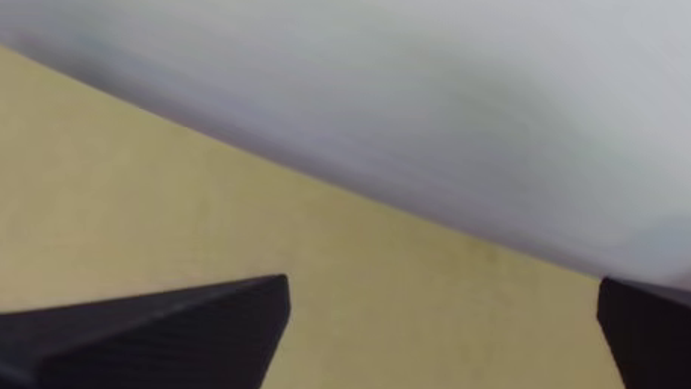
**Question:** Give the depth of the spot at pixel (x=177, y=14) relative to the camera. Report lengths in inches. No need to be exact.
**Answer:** 17 in

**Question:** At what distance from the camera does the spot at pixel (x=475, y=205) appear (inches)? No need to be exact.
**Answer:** 25 in

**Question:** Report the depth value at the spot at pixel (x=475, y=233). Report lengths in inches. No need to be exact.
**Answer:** 28 in

